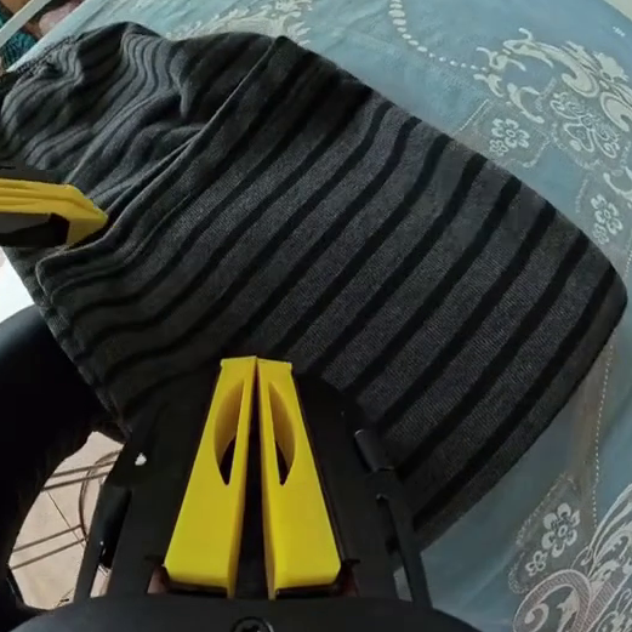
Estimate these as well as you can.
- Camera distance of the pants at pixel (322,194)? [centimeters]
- From the viewpoint of this photo, the pants at pixel (322,194) is 26.5 centimeters away.
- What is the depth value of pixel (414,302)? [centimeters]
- Pixel (414,302) has a depth from the camera of 23.7 centimeters.
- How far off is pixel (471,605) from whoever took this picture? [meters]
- In this image, the depth of pixel (471,605) is roughly 0.200 meters.
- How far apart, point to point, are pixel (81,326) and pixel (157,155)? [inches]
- In the real scene, pixel (81,326) and pixel (157,155) are separated by 8.1 inches, point to point.
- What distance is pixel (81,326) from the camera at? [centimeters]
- From the lens, pixel (81,326) is about 23.5 centimeters away.
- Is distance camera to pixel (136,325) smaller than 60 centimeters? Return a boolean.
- true
